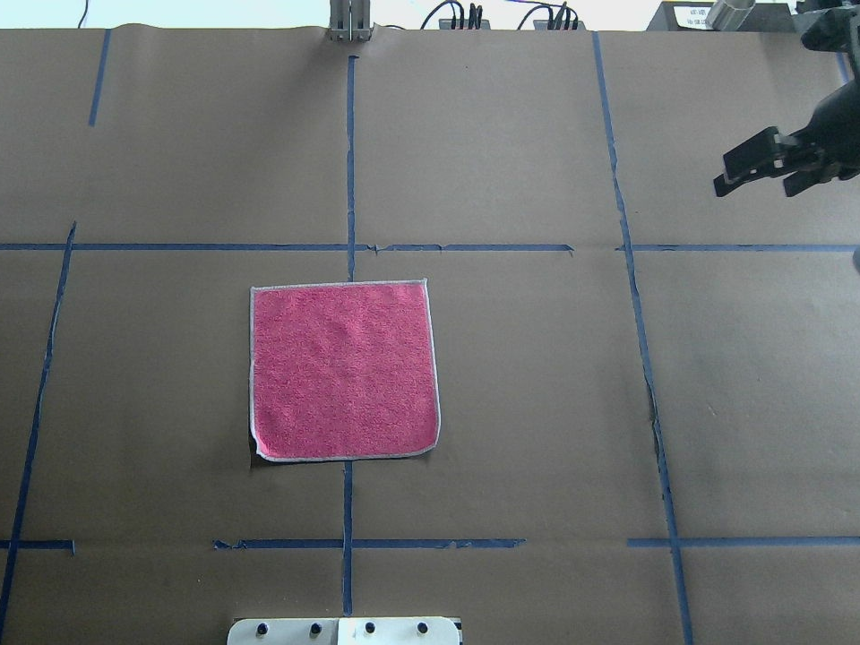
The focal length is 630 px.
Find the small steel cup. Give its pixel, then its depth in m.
(724, 15), 1.077 m
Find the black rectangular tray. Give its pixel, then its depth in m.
(670, 16), 1.105 m
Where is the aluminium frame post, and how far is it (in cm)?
(349, 21), 99.2 cm
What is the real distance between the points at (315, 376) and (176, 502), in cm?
23.1
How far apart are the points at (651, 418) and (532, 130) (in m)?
0.466
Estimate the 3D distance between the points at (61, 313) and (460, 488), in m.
0.582
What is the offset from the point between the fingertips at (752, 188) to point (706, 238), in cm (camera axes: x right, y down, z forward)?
6.1, 2.9, 20.5
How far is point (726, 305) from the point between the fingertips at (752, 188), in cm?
22.3
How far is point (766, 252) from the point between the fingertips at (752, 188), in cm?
25.4
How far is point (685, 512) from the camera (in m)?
0.772
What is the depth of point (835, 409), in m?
0.821
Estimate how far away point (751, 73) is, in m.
1.021
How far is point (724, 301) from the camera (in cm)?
87.0
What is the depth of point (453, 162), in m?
0.948
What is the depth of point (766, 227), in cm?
91.3
